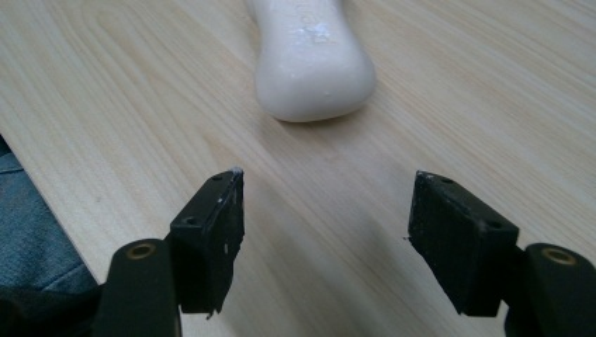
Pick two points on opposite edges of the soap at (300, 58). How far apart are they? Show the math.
Actual span ≈ 4.4 cm
Edge pixels: (257, 63), (365, 51)
Span in pixels = √((365 - 257)² + (63 - 51)²) = 109 px
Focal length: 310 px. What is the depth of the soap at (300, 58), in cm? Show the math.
Depth = focal length · actual span / span in pixels = 310 · 4.4 / 109 = 12.5 cm
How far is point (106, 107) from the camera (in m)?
0.14
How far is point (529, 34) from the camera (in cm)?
15.8
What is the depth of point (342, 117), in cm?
14.1
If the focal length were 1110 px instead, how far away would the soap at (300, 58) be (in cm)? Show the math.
Depth = focal length · actual span / span in pixels = 1110 · 4.4 / 109 = 44.8 cm
